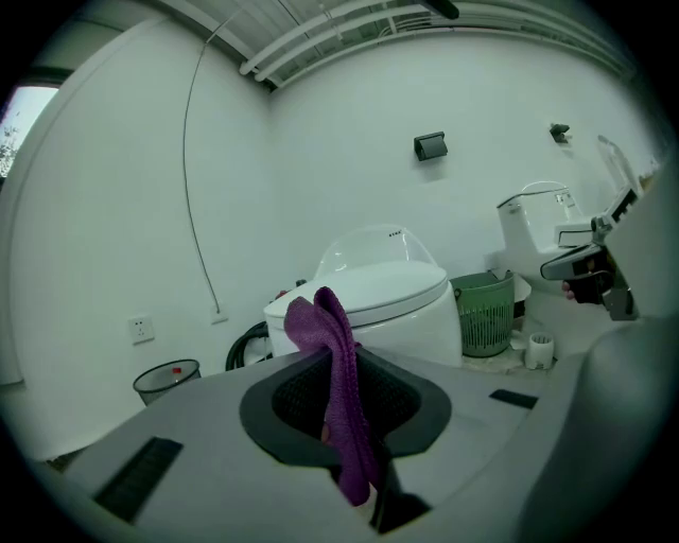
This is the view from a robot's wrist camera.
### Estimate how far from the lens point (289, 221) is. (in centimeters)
The estimated depth of point (289, 221) from the camera is 117.5 cm.

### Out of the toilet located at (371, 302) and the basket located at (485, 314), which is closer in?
Of the toilet located at (371, 302) and the basket located at (485, 314), the one in front from the camera's view is the toilet.

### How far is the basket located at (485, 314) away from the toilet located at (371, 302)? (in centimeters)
Straight-line distance, the basket located at (485, 314) to the toilet located at (371, 302): 64.7 cm.

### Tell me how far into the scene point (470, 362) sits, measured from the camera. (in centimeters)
The estimated depth of point (470, 362) from the camera is 50.8 cm.

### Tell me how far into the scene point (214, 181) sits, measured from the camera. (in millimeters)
The z-distance from the camera to point (214, 181) is 682 mm.

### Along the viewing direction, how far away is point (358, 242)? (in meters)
Point (358, 242) appears at a camera distance of 0.652 m.

